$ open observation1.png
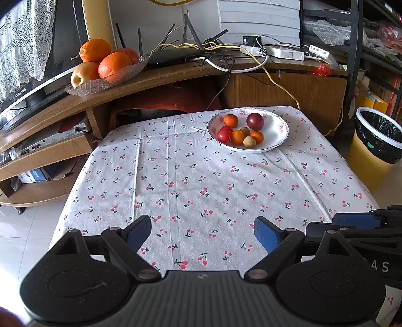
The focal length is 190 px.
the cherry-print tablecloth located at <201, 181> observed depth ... 33.4 centimeters
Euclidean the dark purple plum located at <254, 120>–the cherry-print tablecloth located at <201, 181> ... 19.5 centimeters
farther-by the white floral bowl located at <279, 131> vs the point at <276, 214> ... 13.0 centimeters
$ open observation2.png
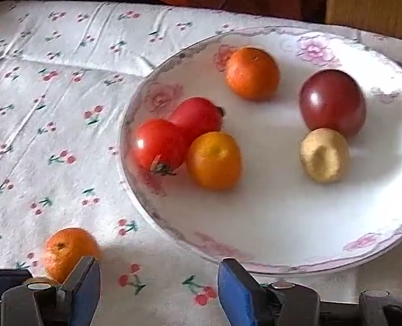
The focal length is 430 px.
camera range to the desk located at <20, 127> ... 29.4 centimeters
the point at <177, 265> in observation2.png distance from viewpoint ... 21.7 centimeters
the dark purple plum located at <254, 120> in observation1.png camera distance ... 40.5 centimeters
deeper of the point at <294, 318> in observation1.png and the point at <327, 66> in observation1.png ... the point at <327, 66> in observation1.png
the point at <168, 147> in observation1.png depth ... 41.7 centimeters
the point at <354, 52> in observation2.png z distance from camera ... 26.8 centimeters
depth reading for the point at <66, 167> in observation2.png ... 26.7 centimeters
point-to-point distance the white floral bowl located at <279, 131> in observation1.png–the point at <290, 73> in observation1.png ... 22.6 centimeters
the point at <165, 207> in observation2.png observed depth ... 21.5 centimeters
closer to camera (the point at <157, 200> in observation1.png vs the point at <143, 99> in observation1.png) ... the point at <157, 200> in observation1.png
